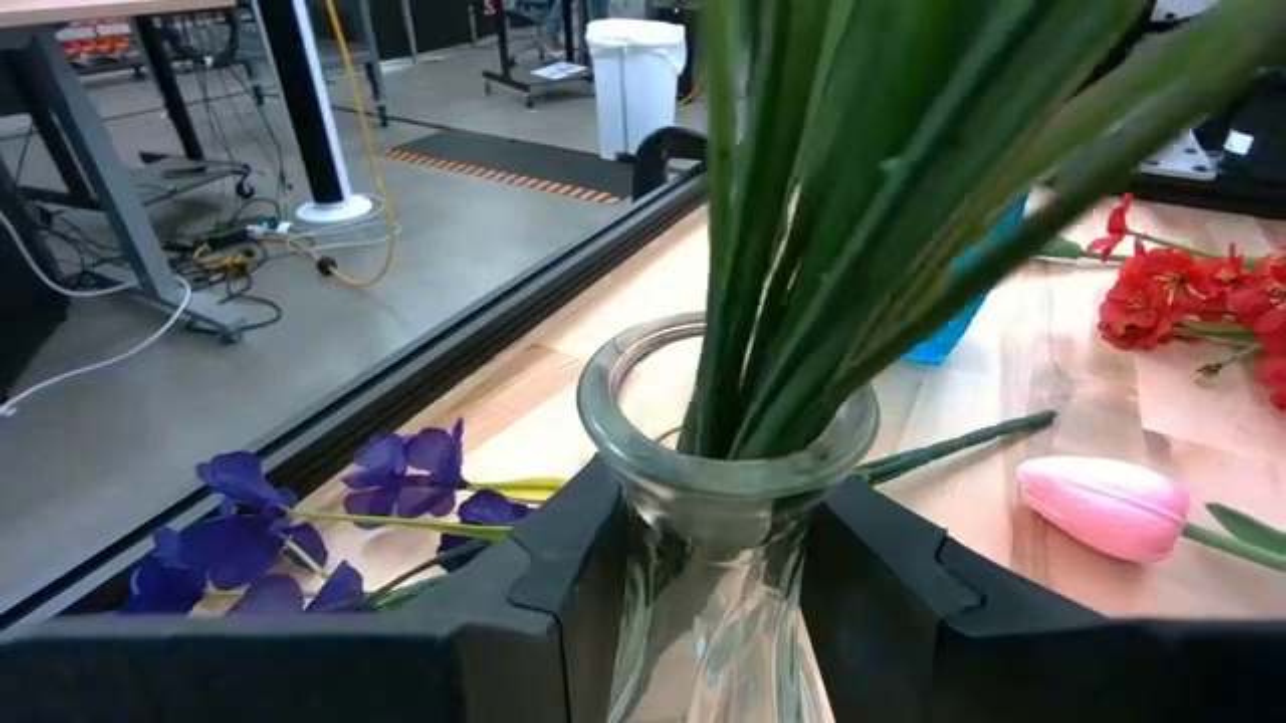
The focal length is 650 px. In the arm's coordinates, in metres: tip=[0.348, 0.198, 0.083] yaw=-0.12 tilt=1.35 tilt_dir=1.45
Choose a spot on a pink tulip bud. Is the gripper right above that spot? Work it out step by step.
Pink tulip bud: at (1104, 501)
Spot straight below the gripper: below the picture
Gap right in the picture ≈ 0.133 m
Gap up in the picture ≈ 0.066 m
Picture right, in the arm's axes = (cos(yaw), sin(yaw)) = (cos(-0.12), sin(-0.12)) = (0.993, -0.120)
Picture up, in the arm's axes = (-sin(yaw), cos(yaw)) = (0.120, 0.993)
Move = gap right × picture right + gap up × picture up = 0.133 × (0.993, -0.120) + 0.066 × (0.120, 0.993) = (0.140, 0.050) m
New position = tip + move = (0.348, 0.198) + (0.140, 0.050) = (0.488, 0.248) m
Length of the move = √(0.140² + 0.050²) = 0.149 m
Lined up (within 0.02 m)? 0.149 ≥ 0.02, so no
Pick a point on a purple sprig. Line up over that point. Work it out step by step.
Purple sprig: at (322, 511)
Spot straight below the gripper: below the picture
Gap right in the picture ≈ -0.125 m
Gap up in the picture ≈ 0.083 m
Picture right, in the arm's axes = (cos(yaw), sin(yaw)) = (cos(-0.12), sin(-0.12)) = (0.993, -0.120)
Picture up, in the arm's axes = (-sin(yaw), cos(yaw)) = (0.120, 0.993)
Move = gap right × picture right + gap up × picture up = -0.125 × (0.993, -0.120) + 0.083 × (0.120, 0.993) = (-0.114, 0.097) m
New position = tip + move = (0.348, 0.198) + (-0.114, 0.097) = (0.234, 0.295) m
Length of the move = √((-0.114)² + 0.097²) = 0.150 m
Lined up before the move (within 0.02 m)? 0.150 ≥ 0.02, so no
